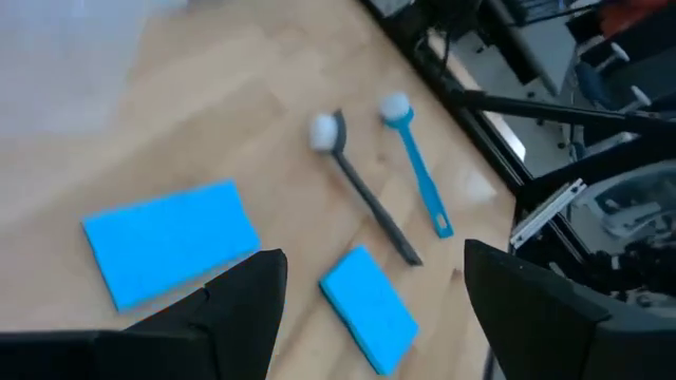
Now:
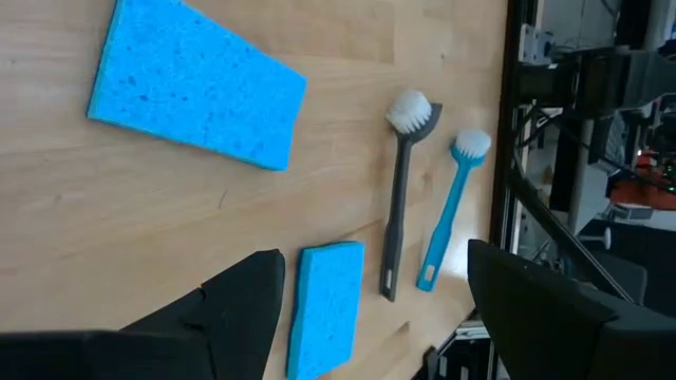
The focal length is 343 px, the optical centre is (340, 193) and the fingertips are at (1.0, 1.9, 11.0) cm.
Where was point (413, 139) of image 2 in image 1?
[340, 148]
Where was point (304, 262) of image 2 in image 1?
[327, 292]
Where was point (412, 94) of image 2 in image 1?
[314, 119]
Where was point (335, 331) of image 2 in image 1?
[389, 319]
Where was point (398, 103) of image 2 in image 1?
[312, 132]
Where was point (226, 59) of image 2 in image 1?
[170, 213]
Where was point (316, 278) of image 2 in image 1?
[343, 296]
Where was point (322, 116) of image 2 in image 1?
[264, 187]
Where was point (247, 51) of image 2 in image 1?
[178, 196]
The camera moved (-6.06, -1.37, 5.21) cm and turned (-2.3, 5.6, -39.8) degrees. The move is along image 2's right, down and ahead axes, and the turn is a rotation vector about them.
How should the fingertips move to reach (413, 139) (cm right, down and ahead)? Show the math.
Match in image 1: (340, 148)
Lens distortion: small
Corrected for the turn = (340, 148) rotated by (2.3, -5.6, 39.8) degrees = (343, 134)
Parallax in x = 343 - 413 = -70 px
Pixels from centre = 343 - 340 = 3 px
Depth = (focal length × move right - pixels from centre × move ahead) / parallax = (343 × (-6.06) - 3 × 5.21) / (-70) = (-2078.58 - 15.63) / (-70) = -2094.21 / (-70) = 29.9 cm
Right of the camera = (x - centre x) × depth / focal length = (413 - 340) × 29.9 / 343 = 6.4 cm
Down from the camera = (y - centre y) × depth / focal length = (139 - 193) × 29.9 / 343 = -4.7 cm
From the fingertips = (right, down, depth) - fingertips = (6.4, -4.7, 29.9) - (1.0, 1.9, 11.0) = (5.4, -6.6, 18.9) cm
Between the fingers? no
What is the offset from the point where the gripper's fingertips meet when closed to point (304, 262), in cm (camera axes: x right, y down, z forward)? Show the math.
Match in image 1: (327, 292)
Lens distortion: small
Corrected for the turn = (327, 292) rotated by (2.3, -5.6, 39.8) degrees = (240, 237)
Parallax in x = 240 - 304 = -64 px
Pixels from centre = 240 - 340 = -100 px
Depth = (focal length × move right - pixels from centre × move ahead) / parallax = (343 × (-6.06) - (-100) × 5.21) / (-64) = (-2078.58 - (-521)) / (-64) = -1557.58 / (-64) = 24.3 cm
Right of the camera = (x - centre x) × depth / focal length = (304 - 340) × 24.3 / 343 = -2.6 cm
Down from the camera = (y - centre y) × depth / focal length = (262 - 193) × 24.3 / 343 = 4.9 cm
From the fingertips = (right, down, depth) - fingertips = (-2.6, 4.9, 24.3) - (1.0, 1.9, 11.0) = (-3.6, 3.0, 13.3) cm
Between the fingers? no
